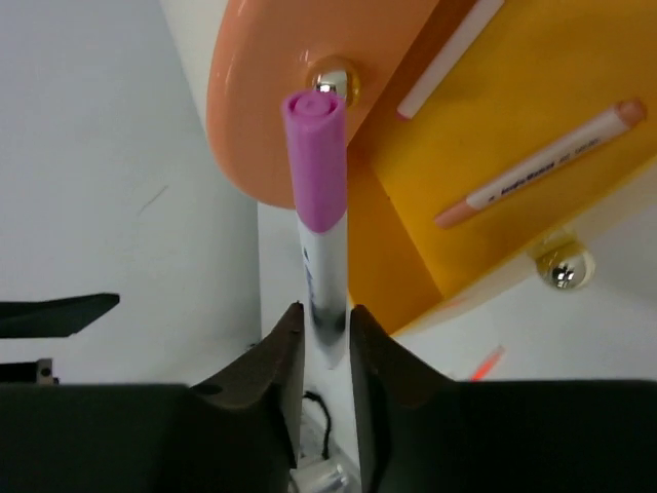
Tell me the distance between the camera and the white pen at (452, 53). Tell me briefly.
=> Around 23.2 centimetres.
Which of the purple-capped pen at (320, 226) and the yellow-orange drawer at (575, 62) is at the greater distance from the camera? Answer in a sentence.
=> The yellow-orange drawer is further.
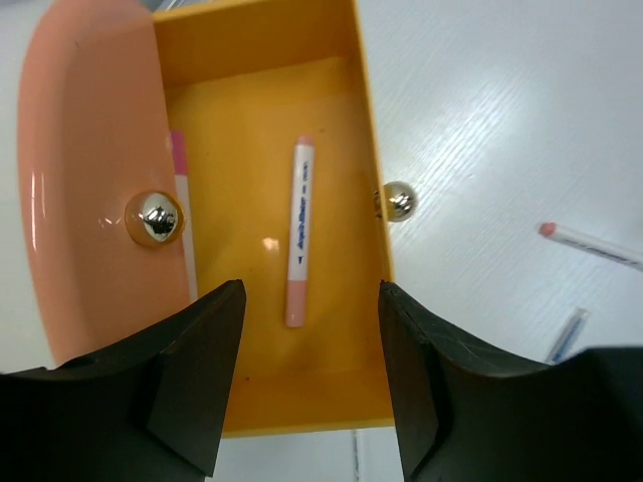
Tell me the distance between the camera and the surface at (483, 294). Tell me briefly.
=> Around 34.8 centimetres.
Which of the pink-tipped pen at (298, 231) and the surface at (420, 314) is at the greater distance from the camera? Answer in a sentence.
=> The pink-tipped pen at (298, 231) is further.
